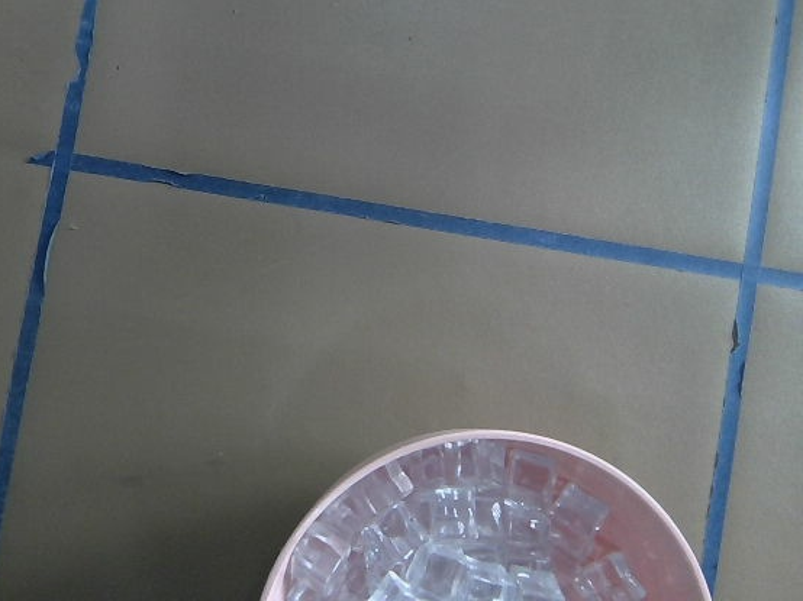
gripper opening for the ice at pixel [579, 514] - 23 mm
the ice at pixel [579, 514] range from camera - 332 mm
